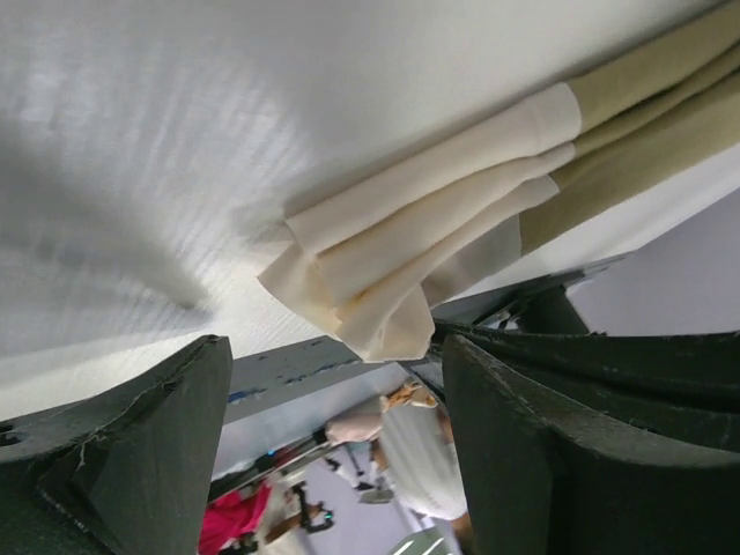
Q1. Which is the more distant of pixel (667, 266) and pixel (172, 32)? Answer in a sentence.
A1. Pixel (667, 266) is the farther one.

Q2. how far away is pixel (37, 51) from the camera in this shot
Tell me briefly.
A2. Looks like 5.4 centimeters.

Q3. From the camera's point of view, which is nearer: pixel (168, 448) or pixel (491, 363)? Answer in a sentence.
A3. Pixel (168, 448) is closest.

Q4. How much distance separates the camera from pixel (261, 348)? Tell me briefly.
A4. Maybe 21.4 centimeters.

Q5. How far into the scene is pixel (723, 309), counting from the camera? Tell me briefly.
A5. Around 71.7 centimeters.

